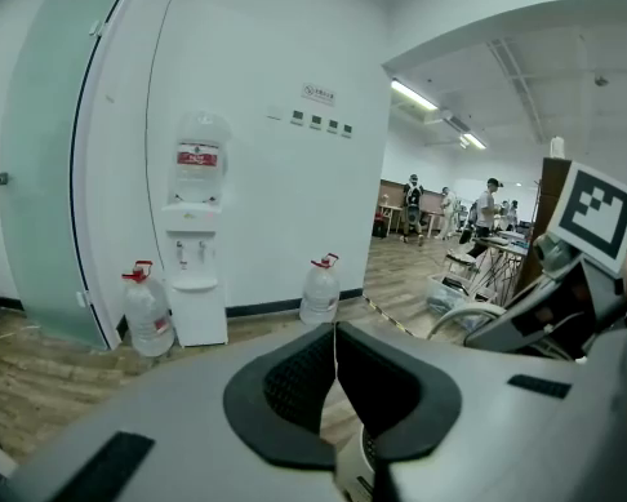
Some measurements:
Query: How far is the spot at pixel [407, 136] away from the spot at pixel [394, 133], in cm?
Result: About 45.6 centimeters.
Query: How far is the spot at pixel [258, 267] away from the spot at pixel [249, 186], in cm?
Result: About 55.0 centimeters.
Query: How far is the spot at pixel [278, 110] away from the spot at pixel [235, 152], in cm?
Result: About 37.8 centimeters.
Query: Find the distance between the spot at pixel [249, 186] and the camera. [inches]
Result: I'd estimate 45.1 inches.
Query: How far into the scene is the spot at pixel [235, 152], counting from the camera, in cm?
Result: It's roughly 104.4 centimeters from the lens.
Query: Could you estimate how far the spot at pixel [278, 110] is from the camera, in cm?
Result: I'd say 103.7 centimeters.
